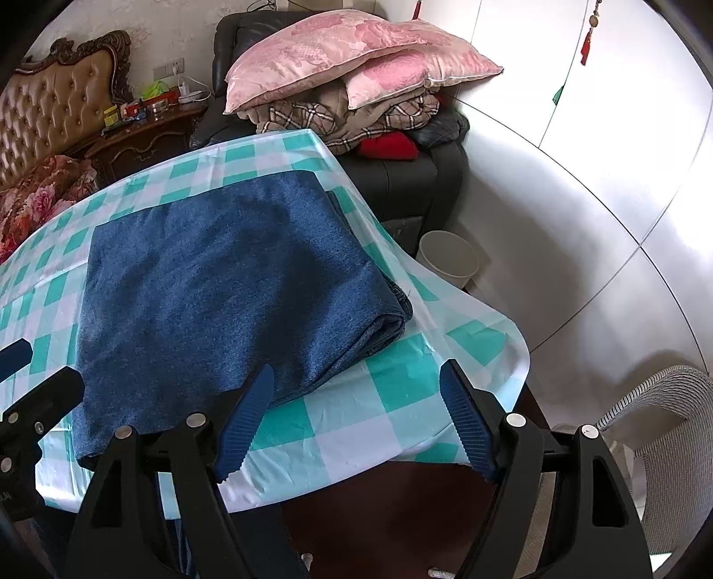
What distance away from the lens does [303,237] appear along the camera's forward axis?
0.24 metres

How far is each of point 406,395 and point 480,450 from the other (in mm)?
142

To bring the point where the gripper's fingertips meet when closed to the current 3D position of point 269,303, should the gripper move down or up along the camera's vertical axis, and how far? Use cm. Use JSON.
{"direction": "up", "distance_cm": 3.0}

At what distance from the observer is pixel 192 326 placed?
7.33 inches

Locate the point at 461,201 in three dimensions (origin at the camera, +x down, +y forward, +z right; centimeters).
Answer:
(-36.4, 96.9, 40.3)

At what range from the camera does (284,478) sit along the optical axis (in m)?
0.16

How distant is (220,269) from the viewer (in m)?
0.22

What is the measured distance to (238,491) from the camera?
0.15 m

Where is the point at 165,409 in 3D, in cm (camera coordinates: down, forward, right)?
(7.9, 14.3, -13.3)

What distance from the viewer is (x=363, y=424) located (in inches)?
7.55

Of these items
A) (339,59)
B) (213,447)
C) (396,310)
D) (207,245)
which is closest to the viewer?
(213,447)

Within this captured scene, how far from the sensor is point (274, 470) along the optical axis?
0.17 meters

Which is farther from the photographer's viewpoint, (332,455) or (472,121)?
(472,121)

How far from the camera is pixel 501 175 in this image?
0.75 metres

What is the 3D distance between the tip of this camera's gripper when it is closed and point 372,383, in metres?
0.09

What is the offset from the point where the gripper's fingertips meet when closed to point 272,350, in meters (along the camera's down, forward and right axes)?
(0.001, 0.048, -0.059)

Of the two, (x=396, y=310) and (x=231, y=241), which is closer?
(x=396, y=310)

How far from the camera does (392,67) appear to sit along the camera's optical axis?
0.56 metres

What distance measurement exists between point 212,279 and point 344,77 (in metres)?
0.74

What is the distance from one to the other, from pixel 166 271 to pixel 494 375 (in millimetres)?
334

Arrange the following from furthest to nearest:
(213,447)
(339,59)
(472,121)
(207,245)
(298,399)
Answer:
(472,121), (339,59), (207,245), (298,399), (213,447)

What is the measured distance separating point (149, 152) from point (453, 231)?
52.00 inches

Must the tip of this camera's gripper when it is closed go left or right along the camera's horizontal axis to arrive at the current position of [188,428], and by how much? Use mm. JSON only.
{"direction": "left", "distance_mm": 54}

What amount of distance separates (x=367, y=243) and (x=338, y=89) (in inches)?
25.67

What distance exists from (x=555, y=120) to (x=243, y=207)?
797 mm

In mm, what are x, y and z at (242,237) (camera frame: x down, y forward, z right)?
(-54, 235, -107)

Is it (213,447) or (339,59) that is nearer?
(213,447)
